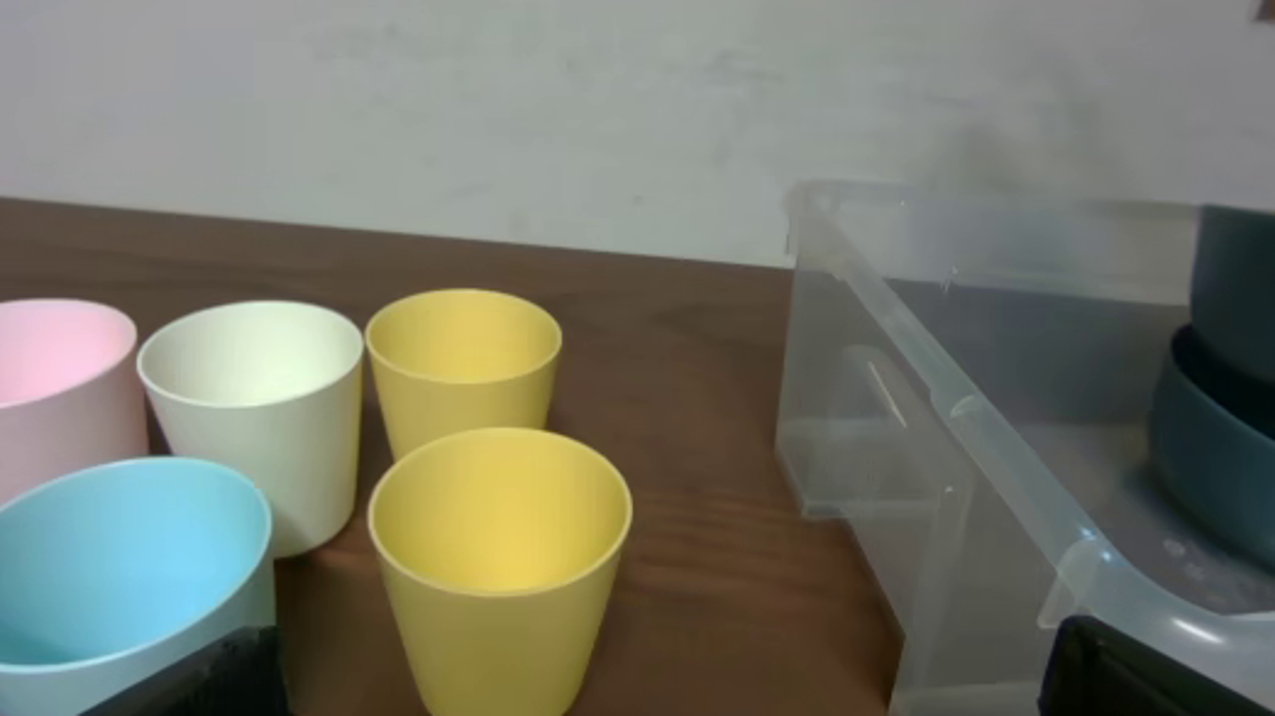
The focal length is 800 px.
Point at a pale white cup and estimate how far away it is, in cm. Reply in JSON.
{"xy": [250, 365], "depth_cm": 32.5}
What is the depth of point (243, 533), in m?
0.232
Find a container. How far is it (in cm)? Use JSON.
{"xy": [990, 306], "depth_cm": 40.8}
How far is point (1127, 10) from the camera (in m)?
0.521
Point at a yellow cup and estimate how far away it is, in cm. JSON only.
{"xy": [501, 507], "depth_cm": 27.3}
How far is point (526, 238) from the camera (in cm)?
59.9
